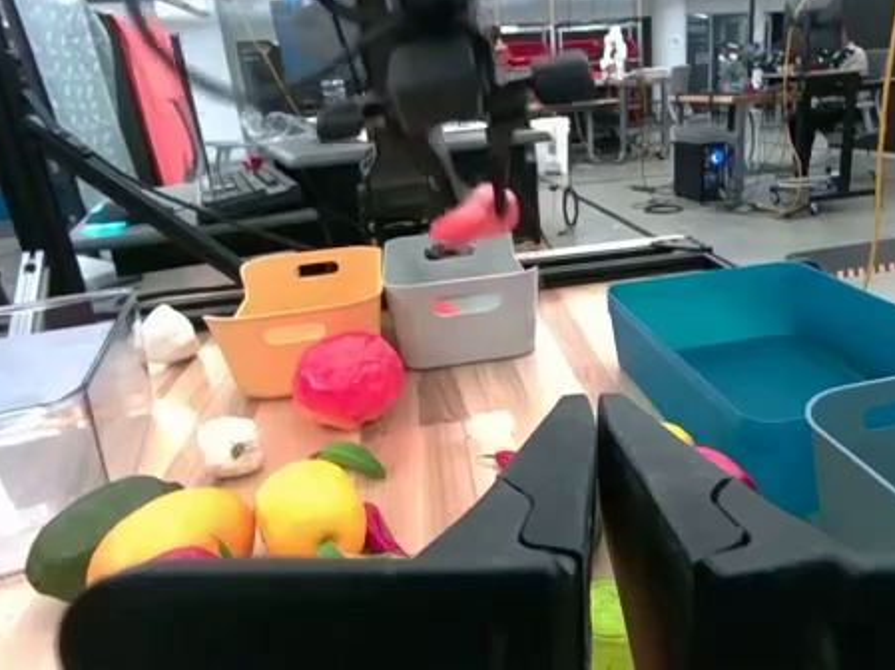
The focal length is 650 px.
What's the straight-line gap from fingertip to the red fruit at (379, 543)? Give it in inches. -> Approximately 11.1 inches
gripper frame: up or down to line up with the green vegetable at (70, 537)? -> Down
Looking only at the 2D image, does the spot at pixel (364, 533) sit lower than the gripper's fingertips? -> Yes
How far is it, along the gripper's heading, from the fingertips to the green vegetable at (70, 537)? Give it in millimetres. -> Approximately 157 millimetres
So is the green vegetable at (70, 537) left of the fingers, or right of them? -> Left
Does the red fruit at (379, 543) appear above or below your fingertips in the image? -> Below
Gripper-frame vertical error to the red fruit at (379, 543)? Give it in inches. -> Down: 7.2 inches
